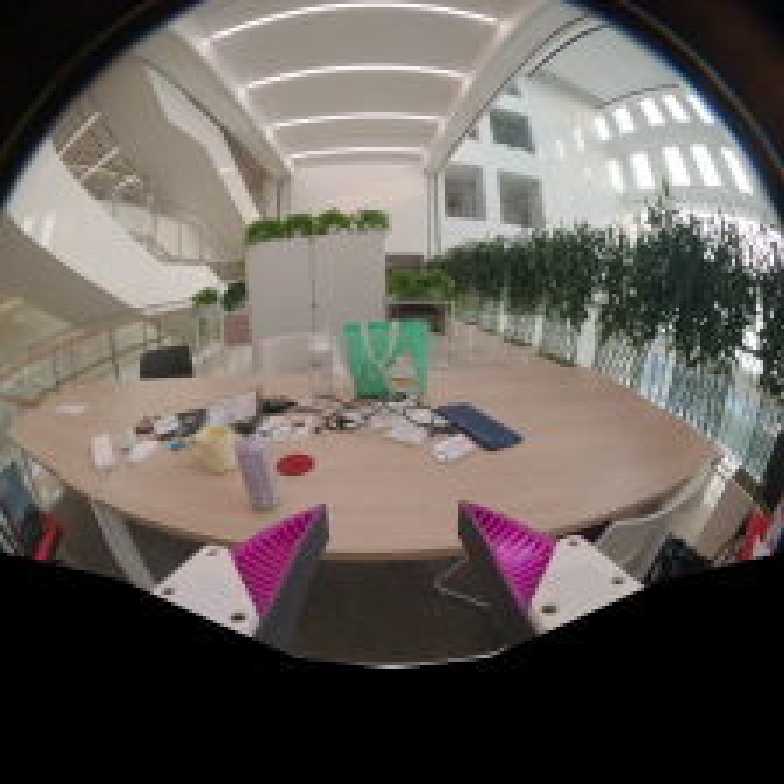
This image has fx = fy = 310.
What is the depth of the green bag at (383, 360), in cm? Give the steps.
Actual size ≈ 26.2 cm
Edges: (348, 360), (425, 360)
Apparent size = 425 − 348 = 77 px
Depth = focal length × actual size ÷ apparent size = 310 × 26.2 ÷ 77 = 105.5 cm
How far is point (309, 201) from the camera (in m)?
6.889
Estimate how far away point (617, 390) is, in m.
1.093
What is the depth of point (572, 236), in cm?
244.9
